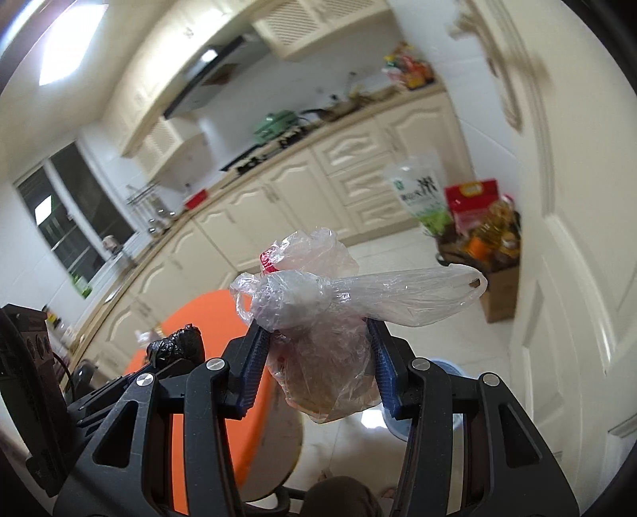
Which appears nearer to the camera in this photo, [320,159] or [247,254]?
[320,159]

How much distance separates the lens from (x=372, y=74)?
1347mm

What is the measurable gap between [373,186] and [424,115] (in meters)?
0.520

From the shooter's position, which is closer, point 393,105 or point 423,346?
point 423,346

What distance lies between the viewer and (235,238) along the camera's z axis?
1912 mm

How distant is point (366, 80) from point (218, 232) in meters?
1.646

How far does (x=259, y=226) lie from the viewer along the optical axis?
1.777 meters

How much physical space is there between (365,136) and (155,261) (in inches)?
64.17

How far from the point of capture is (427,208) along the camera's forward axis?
1.251 metres

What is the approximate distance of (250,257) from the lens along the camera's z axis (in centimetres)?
202.0

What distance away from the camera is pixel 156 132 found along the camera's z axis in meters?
1.690

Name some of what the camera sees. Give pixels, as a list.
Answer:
- black bag (174, 344)
- knotted clear plastic bag (318, 319)

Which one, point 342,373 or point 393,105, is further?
point 393,105

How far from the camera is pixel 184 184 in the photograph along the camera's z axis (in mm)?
2371

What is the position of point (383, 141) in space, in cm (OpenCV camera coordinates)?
(36.2, -62.2, 118.4)

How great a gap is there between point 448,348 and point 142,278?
184.8cm

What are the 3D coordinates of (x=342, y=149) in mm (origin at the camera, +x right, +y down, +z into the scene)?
(149, -602, 1275)

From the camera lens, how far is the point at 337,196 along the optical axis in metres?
1.474
